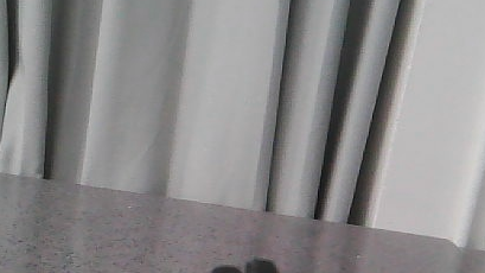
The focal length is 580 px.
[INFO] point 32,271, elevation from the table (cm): 0.0
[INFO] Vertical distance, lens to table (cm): 22.2
